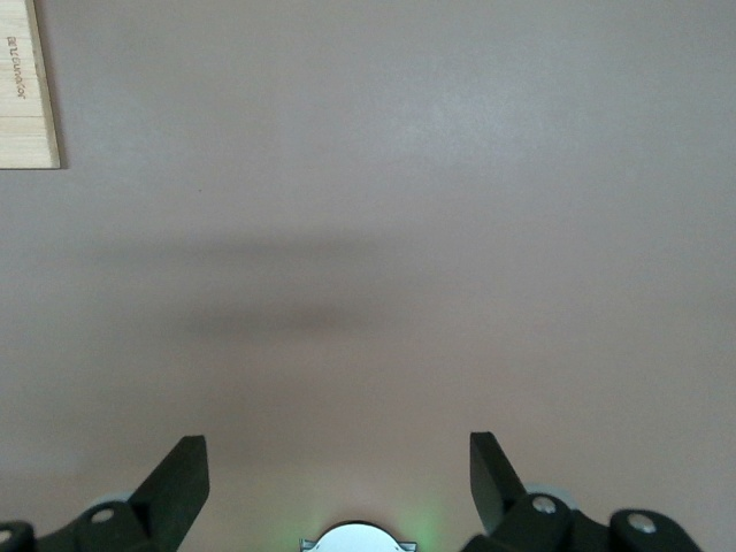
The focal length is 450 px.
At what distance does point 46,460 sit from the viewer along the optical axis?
69.0 cm

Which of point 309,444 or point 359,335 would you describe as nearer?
point 359,335

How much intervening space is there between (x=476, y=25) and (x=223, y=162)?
356 mm

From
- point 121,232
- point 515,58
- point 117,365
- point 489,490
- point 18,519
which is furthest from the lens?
point 18,519

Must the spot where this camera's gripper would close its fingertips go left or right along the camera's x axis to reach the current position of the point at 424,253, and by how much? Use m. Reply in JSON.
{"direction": "right", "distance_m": 0.083}

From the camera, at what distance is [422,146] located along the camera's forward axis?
56.3 centimetres

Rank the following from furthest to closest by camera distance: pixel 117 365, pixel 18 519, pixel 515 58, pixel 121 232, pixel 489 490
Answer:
1. pixel 18 519
2. pixel 117 365
3. pixel 121 232
4. pixel 515 58
5. pixel 489 490

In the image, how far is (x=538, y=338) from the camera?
613 millimetres

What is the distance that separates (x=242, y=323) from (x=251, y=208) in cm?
16.2

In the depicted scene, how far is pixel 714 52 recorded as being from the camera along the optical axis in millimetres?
524

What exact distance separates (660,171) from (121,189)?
2.300 feet

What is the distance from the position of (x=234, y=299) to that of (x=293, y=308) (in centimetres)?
8.5

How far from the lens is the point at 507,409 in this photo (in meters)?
0.639

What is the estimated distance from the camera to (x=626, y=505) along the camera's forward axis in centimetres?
66.5

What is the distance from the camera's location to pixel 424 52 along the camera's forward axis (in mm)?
538

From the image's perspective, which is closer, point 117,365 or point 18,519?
point 117,365

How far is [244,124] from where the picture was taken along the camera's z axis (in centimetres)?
56.6

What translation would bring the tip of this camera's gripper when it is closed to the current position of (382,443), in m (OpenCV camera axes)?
(0.028, 0.186, 0.495)

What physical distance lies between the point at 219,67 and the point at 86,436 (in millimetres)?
578

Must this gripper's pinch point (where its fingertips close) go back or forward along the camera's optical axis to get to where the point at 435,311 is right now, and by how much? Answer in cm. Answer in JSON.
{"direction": "forward", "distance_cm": 44.7}

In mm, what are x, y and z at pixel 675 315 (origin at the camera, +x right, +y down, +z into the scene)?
(413, 51, 597)

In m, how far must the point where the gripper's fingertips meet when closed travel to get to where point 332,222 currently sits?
0.448

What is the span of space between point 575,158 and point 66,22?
658 millimetres

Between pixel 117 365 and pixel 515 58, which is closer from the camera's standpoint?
pixel 515 58

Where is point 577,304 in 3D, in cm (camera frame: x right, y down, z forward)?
(28.0, 3.6, 60.0)

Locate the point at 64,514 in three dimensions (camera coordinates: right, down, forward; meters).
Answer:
(-0.494, 0.382, 0.712)

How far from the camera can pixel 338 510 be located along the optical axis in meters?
0.688
